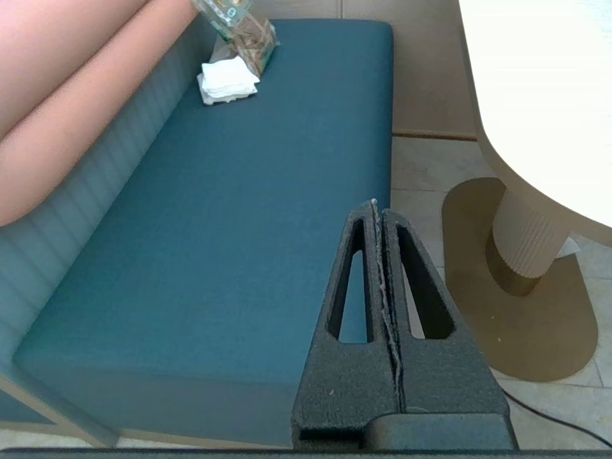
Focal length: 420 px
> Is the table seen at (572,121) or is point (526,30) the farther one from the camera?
Point (526,30)
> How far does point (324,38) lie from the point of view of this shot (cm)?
Approx. 128.0 centimeters
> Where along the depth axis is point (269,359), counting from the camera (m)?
Approx. 0.594 meters
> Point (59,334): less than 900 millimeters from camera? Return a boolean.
True
